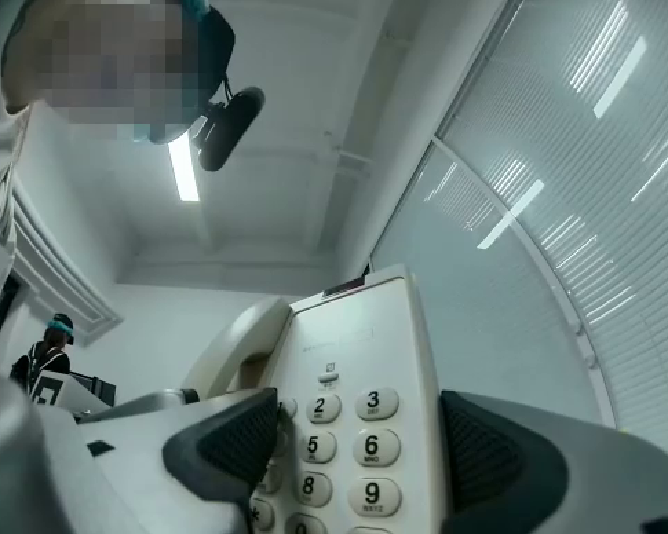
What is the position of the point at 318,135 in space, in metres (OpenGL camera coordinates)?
(-0.168, 1.302, -1.920)

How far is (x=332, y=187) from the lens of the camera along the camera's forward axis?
2422 millimetres

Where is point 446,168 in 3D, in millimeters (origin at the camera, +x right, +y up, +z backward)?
(556, 514, -924)

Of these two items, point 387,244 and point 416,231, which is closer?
point 416,231

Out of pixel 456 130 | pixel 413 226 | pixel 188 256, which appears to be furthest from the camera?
pixel 188 256

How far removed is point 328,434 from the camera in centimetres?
7.5

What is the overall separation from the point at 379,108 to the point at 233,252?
247.4 cm

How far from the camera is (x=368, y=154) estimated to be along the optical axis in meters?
2.076

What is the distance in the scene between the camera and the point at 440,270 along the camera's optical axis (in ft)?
3.017

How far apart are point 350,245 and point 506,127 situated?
6.193ft

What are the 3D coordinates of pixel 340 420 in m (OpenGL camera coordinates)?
(0.002, -0.068, -0.078)

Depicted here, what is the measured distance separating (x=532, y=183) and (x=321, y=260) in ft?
8.868

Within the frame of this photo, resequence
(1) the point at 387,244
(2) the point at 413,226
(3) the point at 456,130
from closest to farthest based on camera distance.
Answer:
(3) the point at 456,130 → (2) the point at 413,226 → (1) the point at 387,244

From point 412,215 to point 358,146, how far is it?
1250 mm

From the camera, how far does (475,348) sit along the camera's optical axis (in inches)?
25.27

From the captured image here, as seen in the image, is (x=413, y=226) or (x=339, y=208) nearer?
(x=413, y=226)

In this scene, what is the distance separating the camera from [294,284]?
2.736 m

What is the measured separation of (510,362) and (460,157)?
90.7cm

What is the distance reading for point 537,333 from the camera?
1.394 ft

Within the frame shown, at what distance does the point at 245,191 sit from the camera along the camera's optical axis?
7.704 ft

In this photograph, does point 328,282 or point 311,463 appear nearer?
point 311,463

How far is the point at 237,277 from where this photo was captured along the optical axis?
2628 millimetres

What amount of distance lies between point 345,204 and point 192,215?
6.444 feet
